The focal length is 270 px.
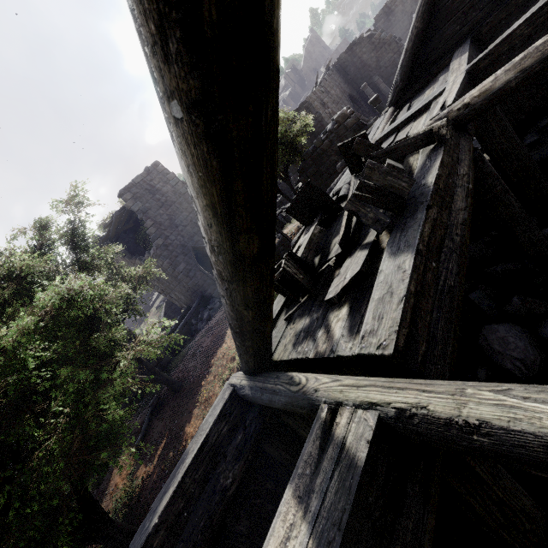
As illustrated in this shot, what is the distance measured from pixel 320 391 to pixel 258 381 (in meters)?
1.13

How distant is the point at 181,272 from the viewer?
18.2 m

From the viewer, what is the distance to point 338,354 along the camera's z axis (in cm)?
280

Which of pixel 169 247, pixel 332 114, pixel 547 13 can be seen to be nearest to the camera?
pixel 547 13

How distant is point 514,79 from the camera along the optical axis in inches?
151

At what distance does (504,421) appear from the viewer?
1.33 meters

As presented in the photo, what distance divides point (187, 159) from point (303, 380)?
233cm

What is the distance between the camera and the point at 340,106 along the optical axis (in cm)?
2595

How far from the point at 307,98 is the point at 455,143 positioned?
2250 centimetres

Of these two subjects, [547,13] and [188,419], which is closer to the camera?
[547,13]

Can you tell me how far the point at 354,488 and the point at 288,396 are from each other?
3.79ft

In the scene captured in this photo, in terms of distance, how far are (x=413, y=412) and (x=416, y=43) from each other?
9.43m

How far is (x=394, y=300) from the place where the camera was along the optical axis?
2.50m

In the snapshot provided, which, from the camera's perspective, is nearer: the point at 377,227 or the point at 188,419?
the point at 377,227

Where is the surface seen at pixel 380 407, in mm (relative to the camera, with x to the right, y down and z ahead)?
(739, 923, 1899)

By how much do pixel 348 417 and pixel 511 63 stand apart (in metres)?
5.19

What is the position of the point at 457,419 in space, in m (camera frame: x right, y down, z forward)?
(1.00, 0.80, 1.50)

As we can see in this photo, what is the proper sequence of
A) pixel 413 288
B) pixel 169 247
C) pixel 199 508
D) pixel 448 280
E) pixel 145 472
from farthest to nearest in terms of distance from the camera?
pixel 169 247 > pixel 145 472 > pixel 199 508 > pixel 448 280 > pixel 413 288

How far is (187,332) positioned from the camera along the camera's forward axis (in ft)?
60.0

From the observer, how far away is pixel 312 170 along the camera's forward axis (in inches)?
632

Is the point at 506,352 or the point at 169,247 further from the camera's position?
the point at 169,247

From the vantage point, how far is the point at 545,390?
4.32 ft

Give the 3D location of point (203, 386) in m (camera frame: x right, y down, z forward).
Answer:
(-2.58, 4.11, 9.99)
